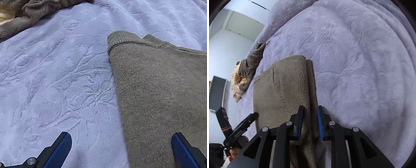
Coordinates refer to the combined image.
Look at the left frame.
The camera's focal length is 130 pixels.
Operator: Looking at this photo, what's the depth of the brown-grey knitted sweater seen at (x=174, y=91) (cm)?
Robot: 13.1 centimeters
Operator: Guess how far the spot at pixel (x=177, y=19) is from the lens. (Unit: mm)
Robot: 275 millimeters
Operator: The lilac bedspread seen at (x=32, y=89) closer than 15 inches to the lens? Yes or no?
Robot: yes
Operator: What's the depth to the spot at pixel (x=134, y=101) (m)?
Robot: 0.134 meters
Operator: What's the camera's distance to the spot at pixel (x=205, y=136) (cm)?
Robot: 10.8 centimeters
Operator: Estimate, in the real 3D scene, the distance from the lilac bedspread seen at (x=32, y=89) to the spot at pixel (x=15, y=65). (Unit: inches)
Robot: 2.7 inches
